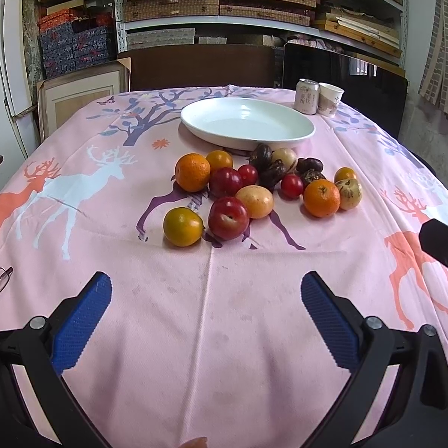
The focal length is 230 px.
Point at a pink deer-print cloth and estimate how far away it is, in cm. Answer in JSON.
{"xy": [205, 341], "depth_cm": 15.3}
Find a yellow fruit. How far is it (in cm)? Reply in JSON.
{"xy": [182, 225], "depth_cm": 20.7}
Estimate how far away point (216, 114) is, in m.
0.477
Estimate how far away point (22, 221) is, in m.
0.231
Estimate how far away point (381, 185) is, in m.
0.302
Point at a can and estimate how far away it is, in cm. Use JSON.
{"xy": [308, 90], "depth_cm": 49.7}
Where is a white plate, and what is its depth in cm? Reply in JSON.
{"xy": [241, 124], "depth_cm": 44.4}
